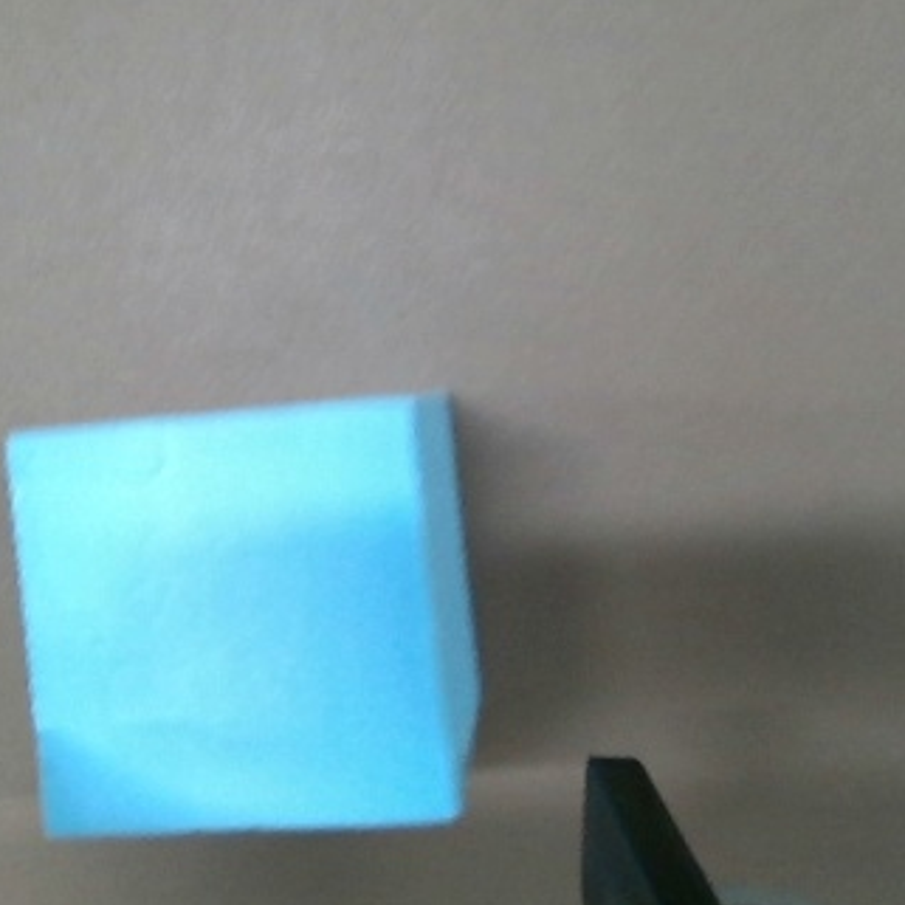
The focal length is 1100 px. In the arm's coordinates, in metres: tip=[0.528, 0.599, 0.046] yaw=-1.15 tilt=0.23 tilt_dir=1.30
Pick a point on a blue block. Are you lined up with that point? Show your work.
Blue block: pixel (243, 621)
Spot straight below the gripper: (276, 779)
Gap right in the image: about 0.000 m
Gap up in the image: about 0.026 m
Image right, in the arm's axes = (cos(yaw), sin(yaw)) = (cos(-1.15), sin(-1.15)) = (0.408, -0.913)
Image up, in the arm's axes = (-sin(yaw), cos(yaw)) = (0.913, 0.408)
Move = gap right * image right + gap up * image up = 0.000 * (0.408, -0.913) + 0.026 * (0.913, 0.408) = (0.024, 0.011) m
New position = tip + move = (0.528, 0.599) + (0.024, 0.011) = (0.552, 0.610) m
Length of the move = sqrt(0.024^2 + 0.011^2) = 0.026 m
Lined up (within 0.02 m)? 0.026 >= 0.02, so no
